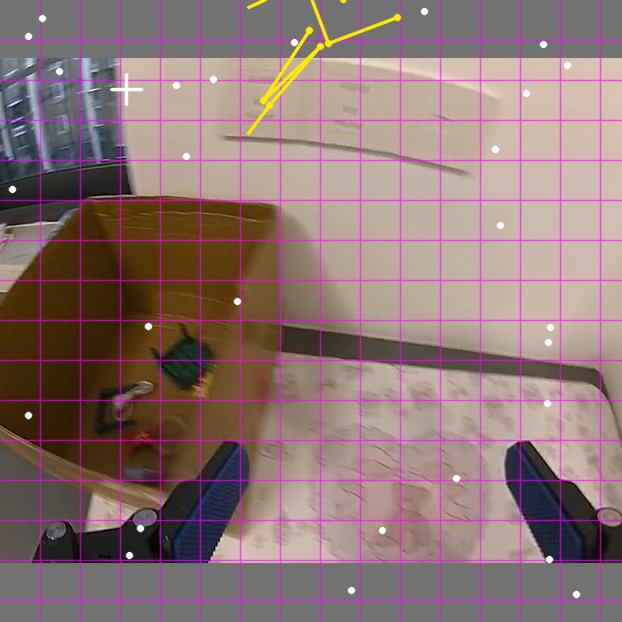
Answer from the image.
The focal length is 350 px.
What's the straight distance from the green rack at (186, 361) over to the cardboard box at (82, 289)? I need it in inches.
About 6.8 inches

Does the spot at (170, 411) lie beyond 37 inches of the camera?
No

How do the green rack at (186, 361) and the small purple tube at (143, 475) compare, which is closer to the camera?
The small purple tube

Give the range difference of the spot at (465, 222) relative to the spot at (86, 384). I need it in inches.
About -2.2 inches

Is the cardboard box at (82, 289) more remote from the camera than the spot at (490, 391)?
No

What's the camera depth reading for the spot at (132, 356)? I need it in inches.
About 17.8 inches

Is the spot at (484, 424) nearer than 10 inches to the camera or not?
No

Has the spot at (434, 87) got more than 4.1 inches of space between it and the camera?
Yes

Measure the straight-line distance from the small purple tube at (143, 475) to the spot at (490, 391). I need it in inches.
About 18.6 inches

